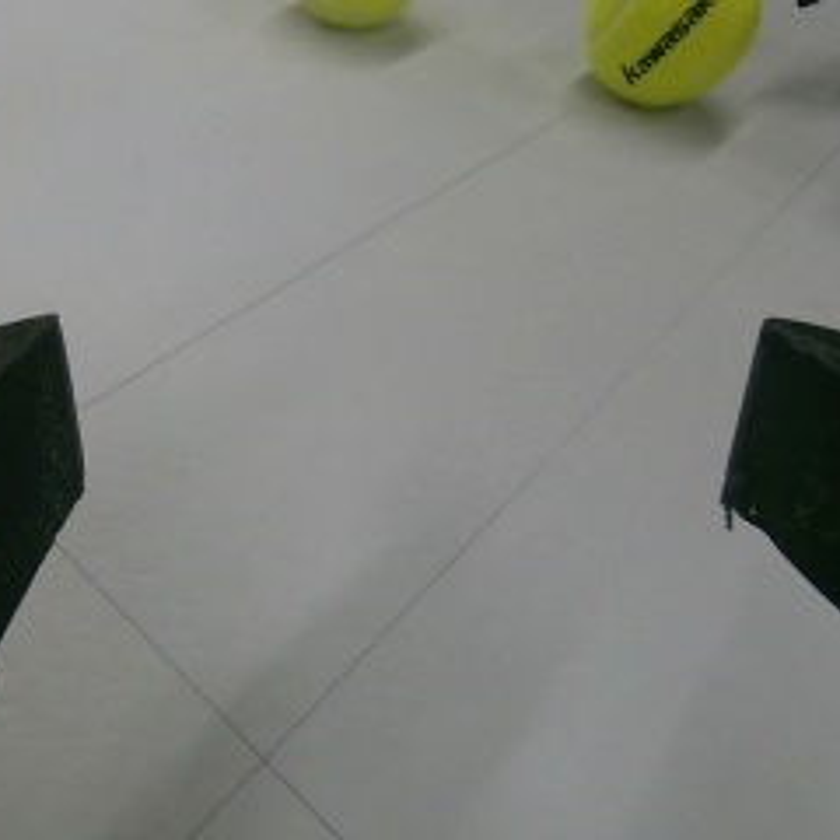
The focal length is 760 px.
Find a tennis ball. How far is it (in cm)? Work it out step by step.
Position in the image: (670, 43)
Edge pixels: (589, 54), (743, 54)
Size in pixels = 743 - 589 = 154 px
Real size ≈ 5.8 cm
Depth = focal length * real size / size in pixels = 760 * 5.8 / 154 = 28.6 cm
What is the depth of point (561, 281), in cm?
24.1
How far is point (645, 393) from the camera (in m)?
0.212
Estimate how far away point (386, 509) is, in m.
0.176
